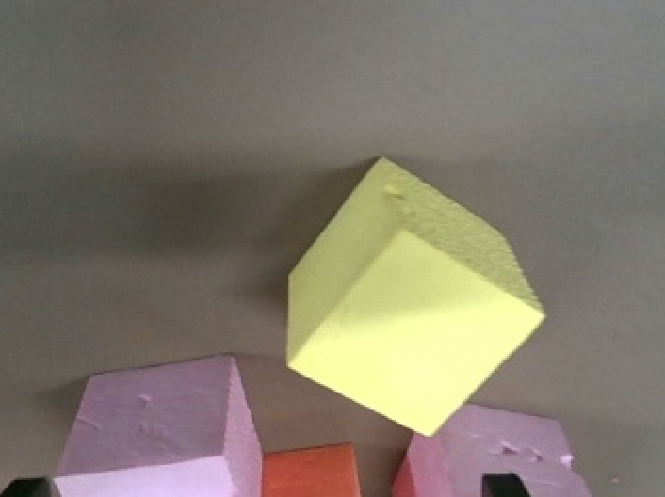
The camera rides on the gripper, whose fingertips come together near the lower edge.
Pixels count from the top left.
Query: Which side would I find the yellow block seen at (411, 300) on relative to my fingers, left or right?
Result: right
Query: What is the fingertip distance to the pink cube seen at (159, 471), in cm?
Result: 11.3 cm
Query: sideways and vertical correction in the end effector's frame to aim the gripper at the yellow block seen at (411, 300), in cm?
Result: right: 4.1 cm, up: 2.7 cm
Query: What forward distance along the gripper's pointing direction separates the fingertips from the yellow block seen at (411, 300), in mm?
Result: 69 mm
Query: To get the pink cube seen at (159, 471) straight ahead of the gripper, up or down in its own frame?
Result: down
